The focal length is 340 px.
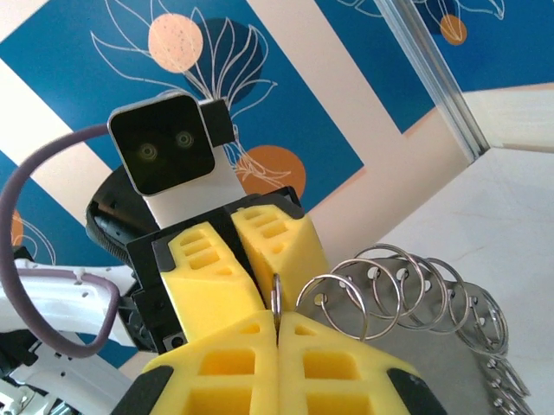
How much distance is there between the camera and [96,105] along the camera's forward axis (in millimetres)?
641

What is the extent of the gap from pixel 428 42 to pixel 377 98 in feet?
0.474

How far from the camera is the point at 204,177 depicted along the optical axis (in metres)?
0.182

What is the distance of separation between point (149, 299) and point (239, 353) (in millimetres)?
109

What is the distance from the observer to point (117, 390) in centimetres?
43.9

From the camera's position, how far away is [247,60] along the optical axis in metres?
0.669

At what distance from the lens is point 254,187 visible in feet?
2.387

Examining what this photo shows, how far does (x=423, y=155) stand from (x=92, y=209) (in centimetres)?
73.1

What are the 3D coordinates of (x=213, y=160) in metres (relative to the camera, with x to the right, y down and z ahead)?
(-0.033, -0.025, 0.181)

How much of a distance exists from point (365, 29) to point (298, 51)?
148 millimetres

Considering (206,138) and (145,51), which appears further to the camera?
(145,51)

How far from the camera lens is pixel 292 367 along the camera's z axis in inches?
2.52

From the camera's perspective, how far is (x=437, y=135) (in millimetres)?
775

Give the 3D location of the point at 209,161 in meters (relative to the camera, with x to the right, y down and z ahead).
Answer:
(-0.035, -0.024, 0.180)

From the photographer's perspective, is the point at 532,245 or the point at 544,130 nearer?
the point at 532,245

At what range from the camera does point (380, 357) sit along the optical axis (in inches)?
2.66

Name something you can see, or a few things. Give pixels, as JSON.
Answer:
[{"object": "keyring", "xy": [408, 290]}]

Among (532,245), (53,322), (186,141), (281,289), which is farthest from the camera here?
(532,245)
